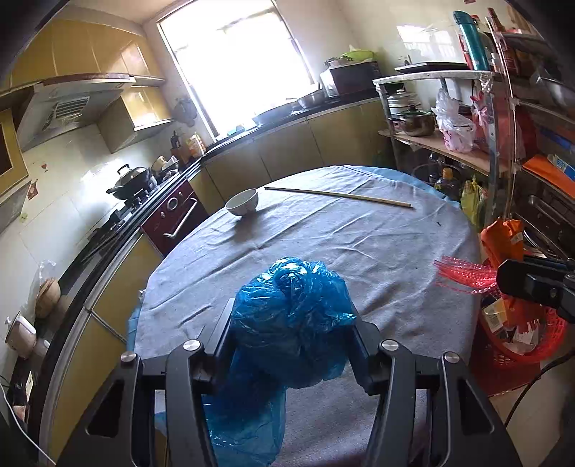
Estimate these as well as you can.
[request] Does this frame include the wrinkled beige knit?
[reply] no
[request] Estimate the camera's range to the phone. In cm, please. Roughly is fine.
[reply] not visible
[request] I'd like the distance from the camera to the crumpled blue plastic bag. In cm, please. Roughly is fine.
[reply] 9
